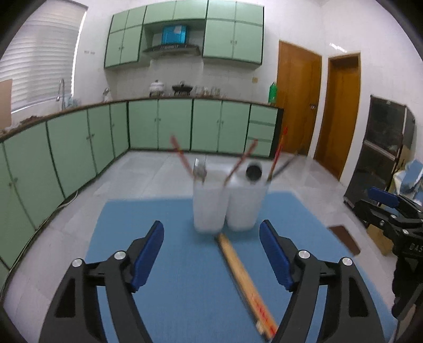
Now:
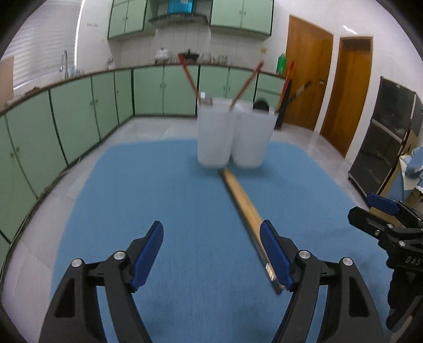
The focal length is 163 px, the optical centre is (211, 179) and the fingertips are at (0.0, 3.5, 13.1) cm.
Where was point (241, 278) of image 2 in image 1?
[235, 335]
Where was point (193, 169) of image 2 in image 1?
[190, 235]
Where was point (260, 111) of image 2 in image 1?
[253, 182]
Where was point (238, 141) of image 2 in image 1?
[233, 208]
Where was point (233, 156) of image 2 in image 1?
[228, 220]
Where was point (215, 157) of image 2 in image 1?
[211, 224]
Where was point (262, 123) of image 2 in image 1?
[255, 192]
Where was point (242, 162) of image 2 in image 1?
[236, 225]
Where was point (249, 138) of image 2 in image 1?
[242, 206]
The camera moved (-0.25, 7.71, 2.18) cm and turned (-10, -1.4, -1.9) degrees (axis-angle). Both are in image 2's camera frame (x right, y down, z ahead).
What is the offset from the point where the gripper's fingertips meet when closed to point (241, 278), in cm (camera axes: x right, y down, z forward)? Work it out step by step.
In image 1: (235, 335)
Lens distortion: too large to triangulate
Estimated depth ≈ 16.0 cm
Right of the camera ≈ 3.5 cm
Down from the camera ≈ 11.4 cm
From the fingertips = (right, down, depth) − fingertips = (3.5, 11.4, 16.0) − (0.0, 3.5, 13.1) = (3.5, 7.9, 2.9) cm
Would closing now pinch that exact spot? no
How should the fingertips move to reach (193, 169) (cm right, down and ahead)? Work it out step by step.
In image 1: (190, 235)
Lens distortion: too large to triangulate
Estimated depth ≈ 31.3 cm
Right of the camera = (x − centre x) × depth / focal length = (193 − 211) × 31.3 / 163 = -3.5 cm
Down from the camera = (y − centre y) × depth / focal length = (169 − 179) × 31.3 / 163 = -1.9 cm
From the fingertips = (right, down, depth) − fingertips = (-3.5, -1.9, 31.3) − (0.0, 3.5, 13.1) = (-3.5, -5.4, 18.2) cm
Would closing now pinch that exact spot? no
